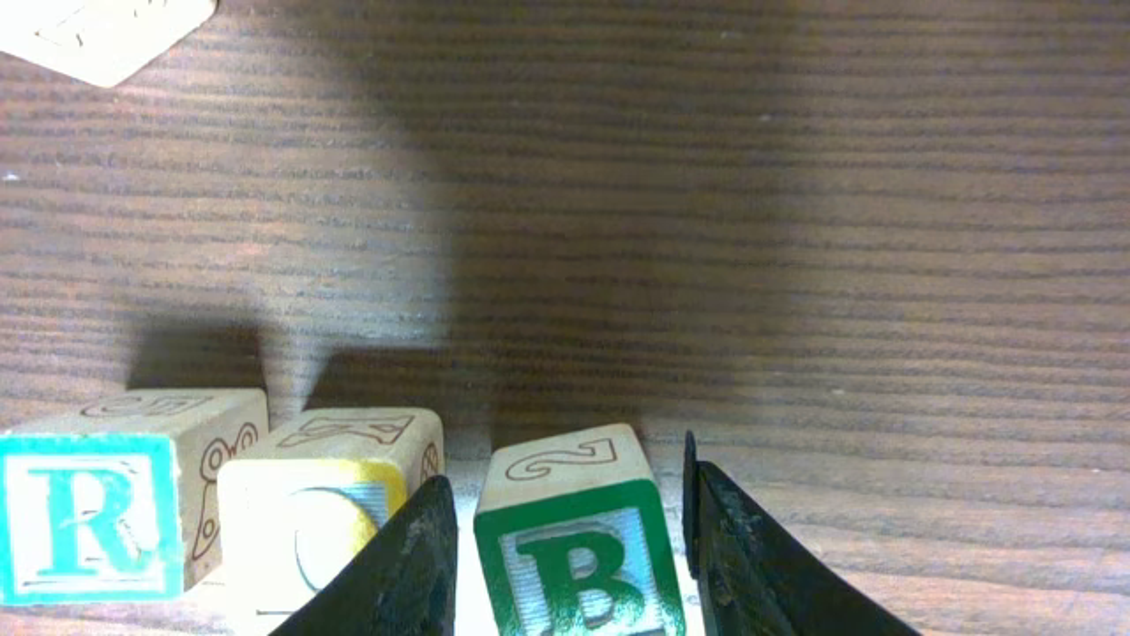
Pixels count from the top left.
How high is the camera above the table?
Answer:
The camera is 11.7 centimeters above the table.
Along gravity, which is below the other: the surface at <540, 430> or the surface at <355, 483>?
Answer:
The one that's lower is the surface at <540, 430>.
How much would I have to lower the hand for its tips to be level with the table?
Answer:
The tool tip's height over the table is 2.6 centimeters.
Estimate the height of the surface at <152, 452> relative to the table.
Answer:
The surface at <152, 452> is 3.0 centimeters above the table.
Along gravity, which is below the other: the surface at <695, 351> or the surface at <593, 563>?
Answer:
Of the surface at <695, 351> and the surface at <593, 563>, the surface at <695, 351> is lower.
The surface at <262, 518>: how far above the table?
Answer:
Measured up from the table, the surface at <262, 518> is at 3.0 centimeters.
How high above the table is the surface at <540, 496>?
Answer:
The surface at <540, 496> is 3.6 centimeters above the table.
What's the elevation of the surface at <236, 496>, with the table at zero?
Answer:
Measured up from the table, the surface at <236, 496> is at 3.0 centimeters.
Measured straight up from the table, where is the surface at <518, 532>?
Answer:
Relative to the table, the height of the surface at <518, 532> is 3.8 centimeters.
